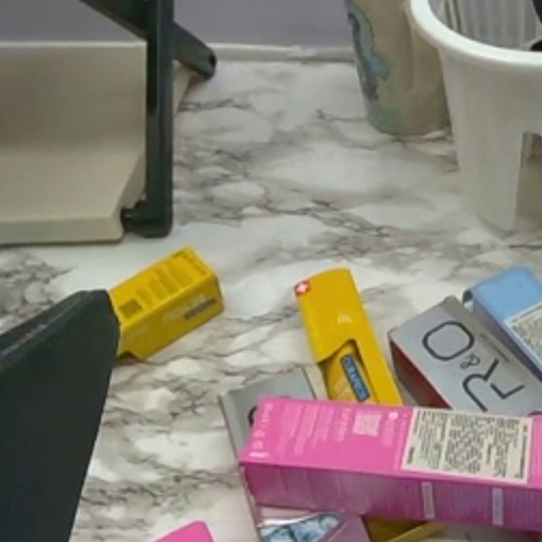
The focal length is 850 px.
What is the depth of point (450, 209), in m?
0.606
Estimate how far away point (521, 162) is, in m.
0.518
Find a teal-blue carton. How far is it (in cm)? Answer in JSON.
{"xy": [512, 302], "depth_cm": 48.6}
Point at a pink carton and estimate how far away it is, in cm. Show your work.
Location: (345, 457)
Endpoints: (426, 520), (433, 410)
Apparent span = sqrt((433 - 426)**2 + (520 - 410)**2) = 110 px
Real span ~ 4.8 cm
Distance from the camera = focal length * real span / apparent span = 850 * 4.8 / 110 = 37.1 cm
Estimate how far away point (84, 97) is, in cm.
72.2
